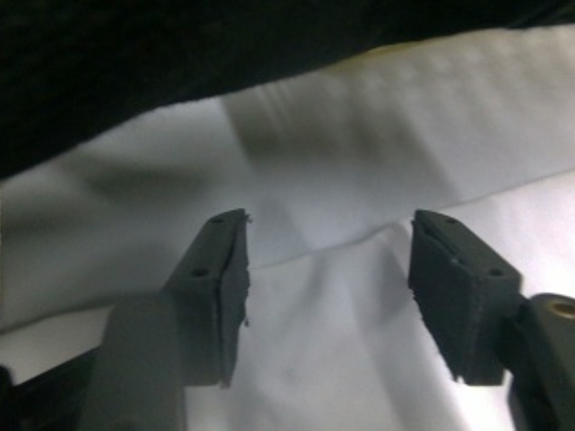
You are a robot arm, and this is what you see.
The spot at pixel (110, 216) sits 5.0 inches from the camera.
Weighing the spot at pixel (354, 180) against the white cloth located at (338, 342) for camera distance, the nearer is the white cloth located at (338, 342).
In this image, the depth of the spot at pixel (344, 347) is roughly 4.2 inches.
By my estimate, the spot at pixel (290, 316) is 4.4 inches from the camera.
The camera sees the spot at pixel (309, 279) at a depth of 4.6 inches.
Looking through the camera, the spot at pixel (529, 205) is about 5.0 inches away.
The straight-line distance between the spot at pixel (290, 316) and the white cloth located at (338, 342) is 0.6 inches.
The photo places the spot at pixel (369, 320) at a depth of 4.3 inches.
